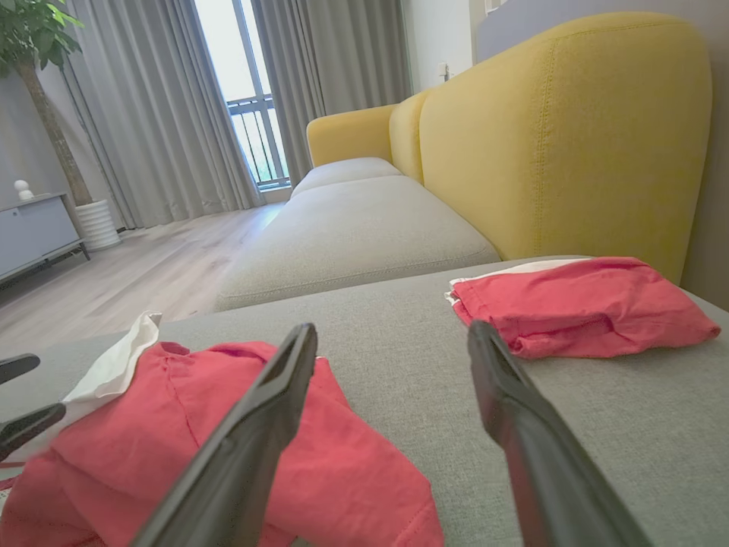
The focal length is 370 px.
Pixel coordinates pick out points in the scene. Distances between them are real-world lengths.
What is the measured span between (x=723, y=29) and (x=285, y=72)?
3.42 metres

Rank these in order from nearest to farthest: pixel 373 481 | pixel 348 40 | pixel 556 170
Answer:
pixel 373 481
pixel 556 170
pixel 348 40

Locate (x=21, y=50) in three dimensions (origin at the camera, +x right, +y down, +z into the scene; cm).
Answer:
(-235.2, -153.1, 267.4)

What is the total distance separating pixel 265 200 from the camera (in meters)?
3.83

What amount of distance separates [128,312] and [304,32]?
9.179 feet

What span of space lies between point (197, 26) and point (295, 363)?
4080mm

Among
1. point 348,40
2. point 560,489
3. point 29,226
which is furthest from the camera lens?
point 348,40

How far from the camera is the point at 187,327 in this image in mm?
460

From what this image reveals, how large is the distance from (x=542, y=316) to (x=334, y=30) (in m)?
3.69

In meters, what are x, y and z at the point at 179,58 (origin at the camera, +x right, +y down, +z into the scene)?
(-1.575, -1.829, 3.378)

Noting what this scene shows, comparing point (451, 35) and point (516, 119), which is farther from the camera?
point (451, 35)

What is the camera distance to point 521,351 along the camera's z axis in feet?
0.90

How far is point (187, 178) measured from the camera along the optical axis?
147.44 inches

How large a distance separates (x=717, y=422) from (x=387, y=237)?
58.3 centimetres

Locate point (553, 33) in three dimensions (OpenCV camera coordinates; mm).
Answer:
(284, -361, 562)

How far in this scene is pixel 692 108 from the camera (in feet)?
1.76

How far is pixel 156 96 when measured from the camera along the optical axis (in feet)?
11.42

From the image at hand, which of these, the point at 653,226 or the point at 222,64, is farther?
the point at 222,64

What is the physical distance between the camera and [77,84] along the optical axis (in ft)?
11.18

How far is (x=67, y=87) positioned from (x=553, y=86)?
13.775ft

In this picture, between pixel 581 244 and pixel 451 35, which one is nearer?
pixel 581 244

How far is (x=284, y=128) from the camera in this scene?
357.6 centimetres

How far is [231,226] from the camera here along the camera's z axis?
3076mm
